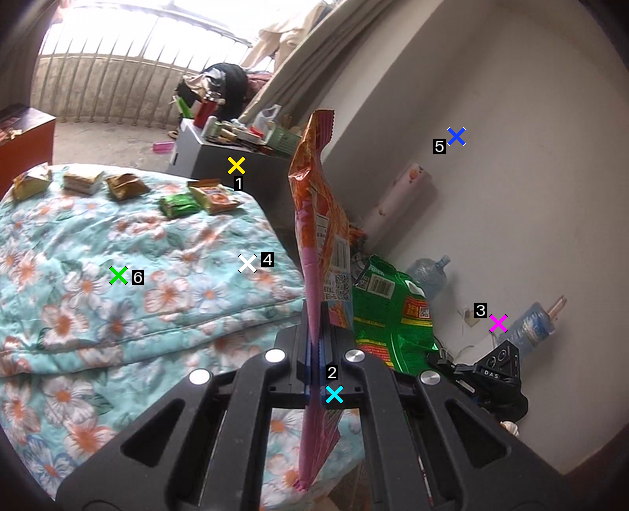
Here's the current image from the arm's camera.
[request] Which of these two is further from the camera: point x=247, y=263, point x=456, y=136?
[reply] point x=456, y=136
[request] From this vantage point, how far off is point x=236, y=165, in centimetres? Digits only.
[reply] 107.6
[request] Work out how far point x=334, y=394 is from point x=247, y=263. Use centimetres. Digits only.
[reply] 33.2
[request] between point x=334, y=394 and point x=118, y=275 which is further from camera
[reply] point x=118, y=275
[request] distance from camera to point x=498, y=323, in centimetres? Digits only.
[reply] 125.4
